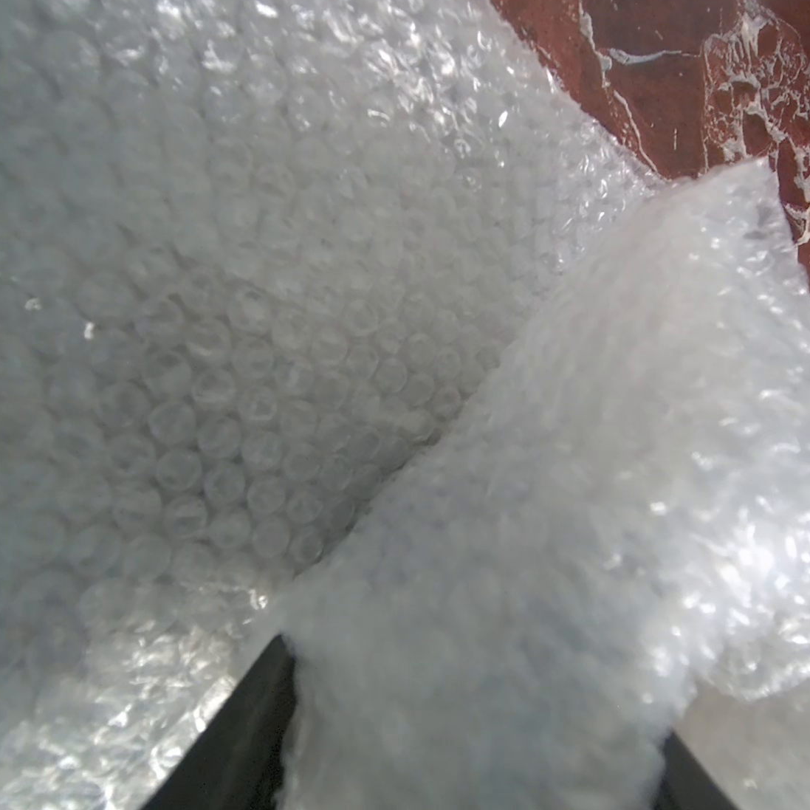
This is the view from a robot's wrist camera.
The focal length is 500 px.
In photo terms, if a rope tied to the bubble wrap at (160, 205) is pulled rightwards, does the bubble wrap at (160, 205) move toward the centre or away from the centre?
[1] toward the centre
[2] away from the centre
1
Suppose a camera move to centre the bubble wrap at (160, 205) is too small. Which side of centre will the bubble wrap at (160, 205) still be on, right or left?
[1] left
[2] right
1
